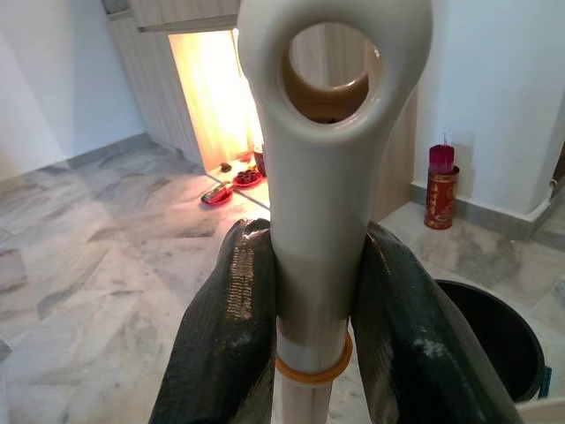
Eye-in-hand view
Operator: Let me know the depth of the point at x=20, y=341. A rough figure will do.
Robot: approximately 1.12 m
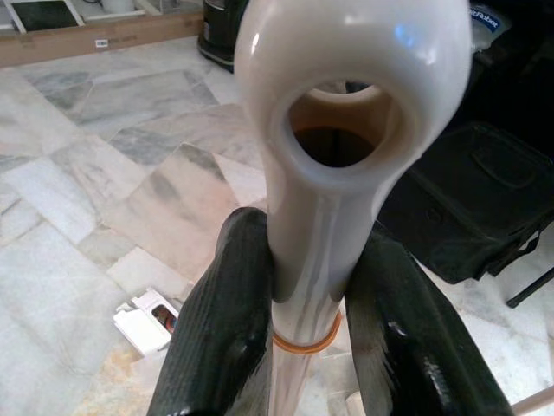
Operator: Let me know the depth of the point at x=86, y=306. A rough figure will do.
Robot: approximately 0.79 m
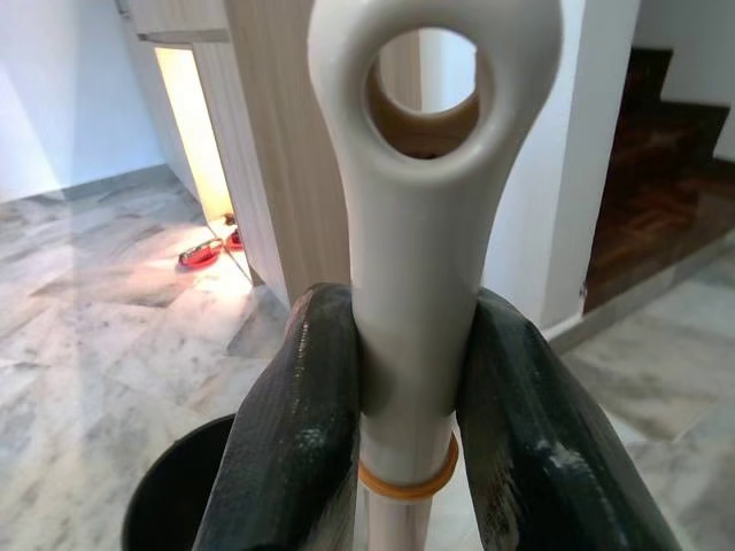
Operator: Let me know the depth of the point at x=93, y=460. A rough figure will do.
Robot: approximately 1.00 m
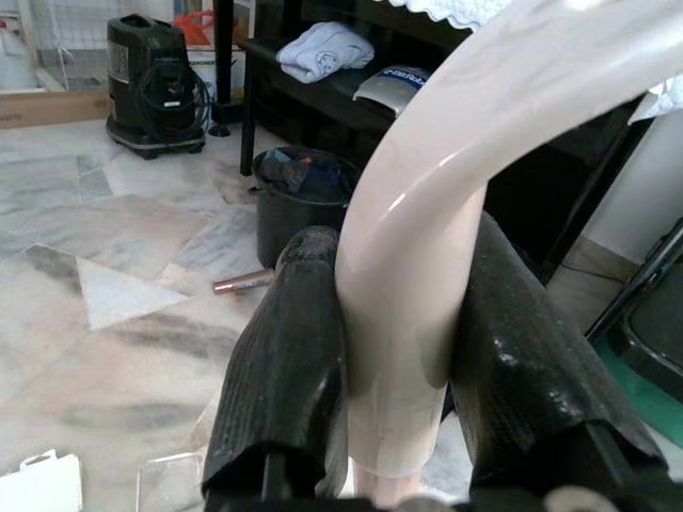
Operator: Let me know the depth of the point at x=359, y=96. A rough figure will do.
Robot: approximately 1.00 m
